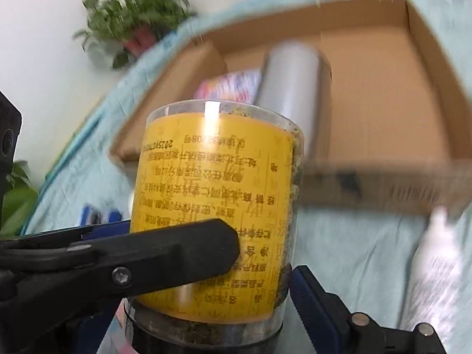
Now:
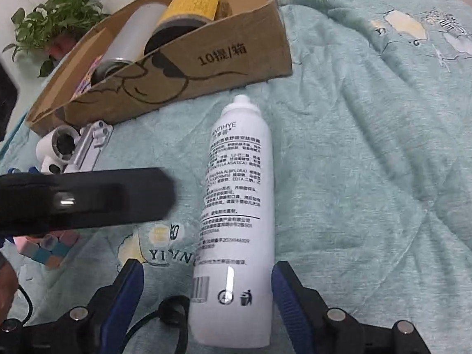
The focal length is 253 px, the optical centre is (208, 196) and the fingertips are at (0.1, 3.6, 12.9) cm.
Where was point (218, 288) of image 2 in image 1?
out of view
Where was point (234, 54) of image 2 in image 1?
[426, 197]
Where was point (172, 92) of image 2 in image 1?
[336, 201]
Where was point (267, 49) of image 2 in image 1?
[454, 200]
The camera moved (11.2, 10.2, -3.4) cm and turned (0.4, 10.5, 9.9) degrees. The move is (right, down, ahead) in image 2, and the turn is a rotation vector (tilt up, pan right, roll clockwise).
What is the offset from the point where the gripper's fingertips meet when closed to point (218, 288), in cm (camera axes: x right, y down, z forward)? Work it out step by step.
In image 1: out of view, so can't triangulate
Estimated depth ≈ 11.1 cm
Right of the camera ≈ 0.5 cm
Down from the camera ≈ 4.2 cm
Offset = (right, down, depth) − fingertips = (0.5, 4.2, 11.1) − (0.1, 3.6, 12.9) = (0.4, 0.6, -1.8) cm
Would the fingertips close on that exact spot? yes
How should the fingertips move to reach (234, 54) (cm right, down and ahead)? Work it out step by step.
In image 1: (426, 197)
Lens distortion: too large to triangulate
Estimated depth ≈ 20.2 cm
Right of the camera ≈ 2.4 cm
Down from the camera ≈ -12.8 cm
Offset = (right, down, depth) − fingertips = (2.4, -12.8, 20.2) − (0.1, 3.6, 12.9) = (2.3, -16.4, 7.3) cm
Would the fingertips close on that exact spot? no
